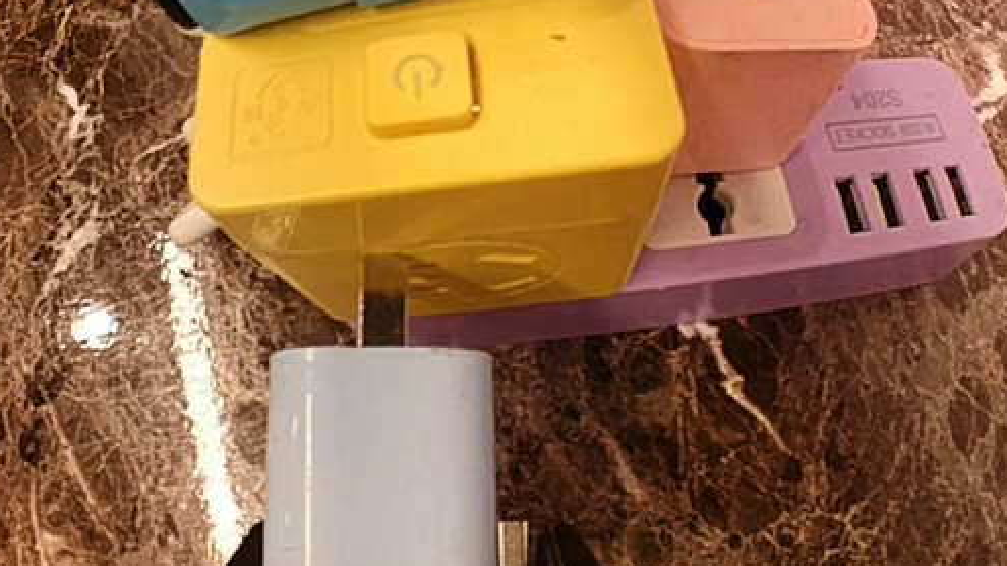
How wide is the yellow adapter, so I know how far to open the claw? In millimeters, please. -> I'd put it at 56mm.
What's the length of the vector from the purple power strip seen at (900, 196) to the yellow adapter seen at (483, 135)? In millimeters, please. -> It's about 110mm.
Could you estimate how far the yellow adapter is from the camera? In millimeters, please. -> That's 76mm.
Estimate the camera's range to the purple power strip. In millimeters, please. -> 126mm, roughly.
